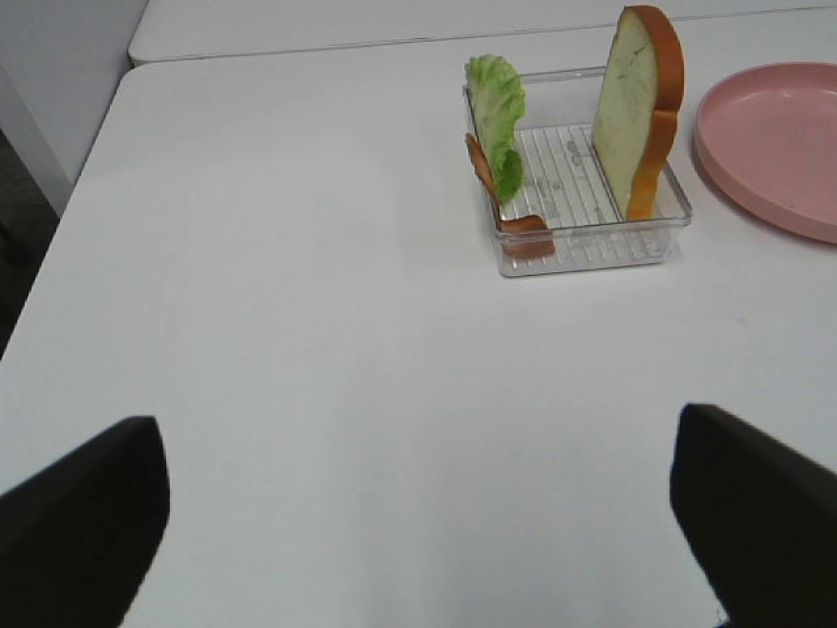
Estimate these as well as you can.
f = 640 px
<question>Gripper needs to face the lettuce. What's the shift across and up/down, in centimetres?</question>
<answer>6.7 centimeters right, 3.2 centimeters up.</answer>
